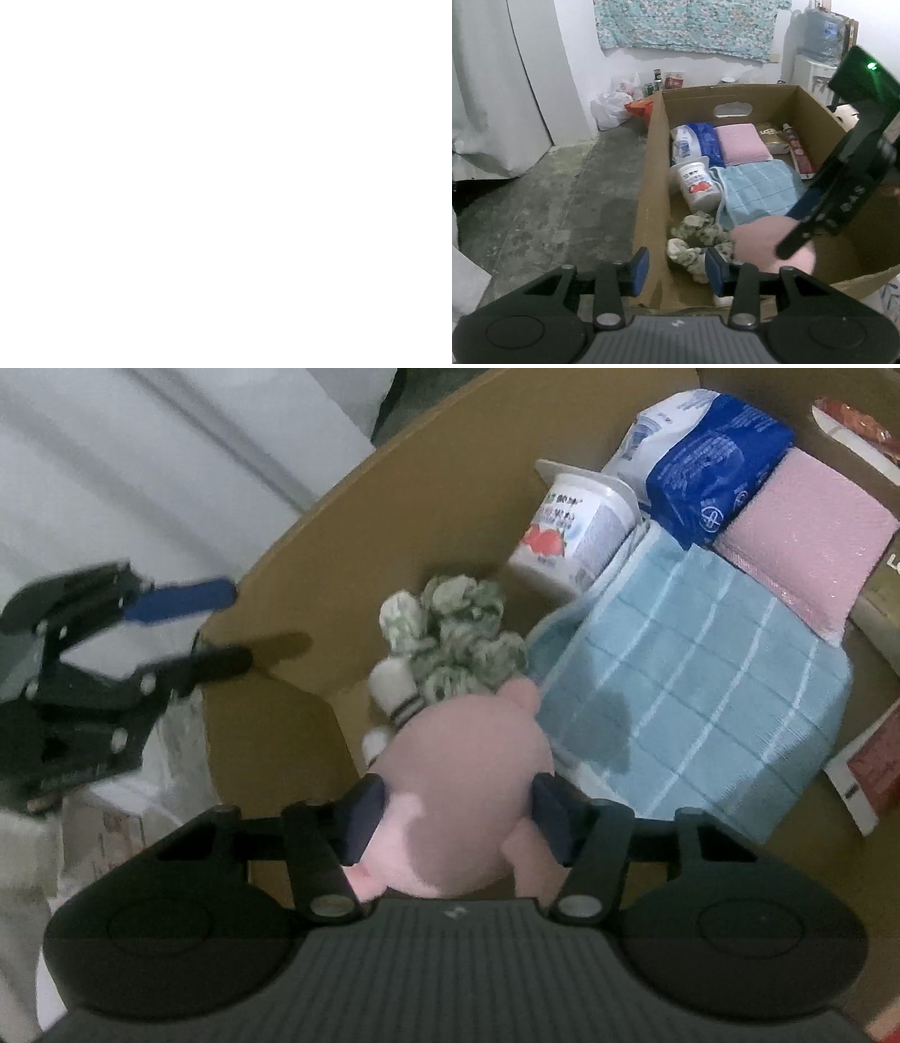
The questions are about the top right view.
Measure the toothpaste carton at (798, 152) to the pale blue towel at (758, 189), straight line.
13.1 cm
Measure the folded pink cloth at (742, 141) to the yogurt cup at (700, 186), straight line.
16.1 cm
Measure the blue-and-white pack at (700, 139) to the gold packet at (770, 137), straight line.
13.8 cm
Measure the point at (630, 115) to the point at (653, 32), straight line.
63.3 cm
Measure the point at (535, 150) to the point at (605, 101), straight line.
52.8 cm
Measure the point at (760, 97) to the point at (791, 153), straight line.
12.7 cm
